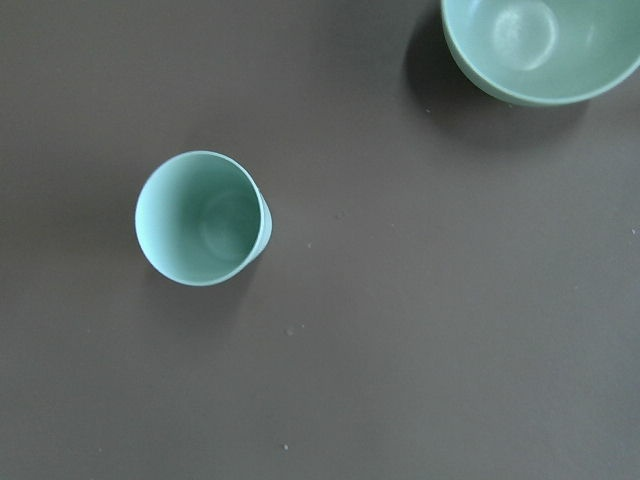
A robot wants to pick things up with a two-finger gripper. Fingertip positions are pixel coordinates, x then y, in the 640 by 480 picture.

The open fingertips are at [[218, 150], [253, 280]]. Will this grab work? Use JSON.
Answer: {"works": true}

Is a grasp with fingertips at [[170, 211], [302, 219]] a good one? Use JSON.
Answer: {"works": false, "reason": "finger_hits_object"}

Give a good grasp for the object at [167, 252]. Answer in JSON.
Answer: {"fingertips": [[215, 288], [222, 153]]}

